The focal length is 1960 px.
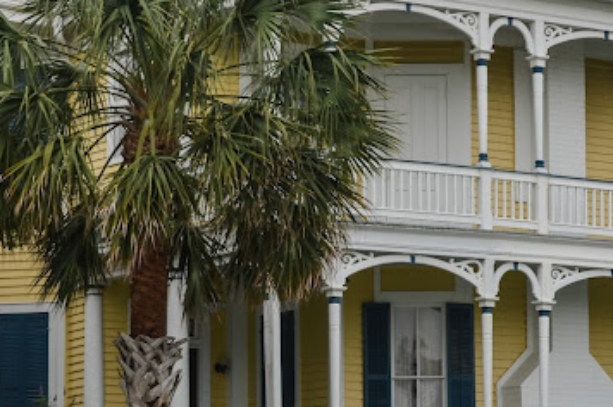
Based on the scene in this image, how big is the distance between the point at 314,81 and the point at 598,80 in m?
10.4

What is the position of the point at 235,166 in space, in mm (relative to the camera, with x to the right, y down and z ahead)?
(-645, -334, 17696)

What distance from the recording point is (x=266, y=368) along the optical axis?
981 inches

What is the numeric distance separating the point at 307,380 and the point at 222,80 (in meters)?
4.13

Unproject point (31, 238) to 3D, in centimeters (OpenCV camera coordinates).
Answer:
(-271, 35, 1935)

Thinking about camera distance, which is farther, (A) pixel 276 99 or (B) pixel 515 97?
(B) pixel 515 97

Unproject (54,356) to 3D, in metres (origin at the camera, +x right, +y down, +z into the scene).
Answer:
(-3.52, 2.13, 27.37)

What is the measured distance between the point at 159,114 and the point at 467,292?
29.2 feet

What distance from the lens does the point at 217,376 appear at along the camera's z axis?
26614 millimetres

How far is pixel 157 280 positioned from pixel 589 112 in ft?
36.9

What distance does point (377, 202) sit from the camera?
23.9 meters

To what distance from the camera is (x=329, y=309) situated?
23.0m

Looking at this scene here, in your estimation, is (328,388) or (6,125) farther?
(328,388)

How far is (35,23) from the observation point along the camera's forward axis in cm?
1978

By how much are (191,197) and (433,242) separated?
669 centimetres

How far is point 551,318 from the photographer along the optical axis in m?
27.0

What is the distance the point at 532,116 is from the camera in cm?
2730

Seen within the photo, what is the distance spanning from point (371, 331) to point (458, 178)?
2544 millimetres

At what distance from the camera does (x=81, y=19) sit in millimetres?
18485

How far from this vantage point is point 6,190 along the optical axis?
1871 centimetres

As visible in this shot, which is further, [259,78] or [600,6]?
[600,6]
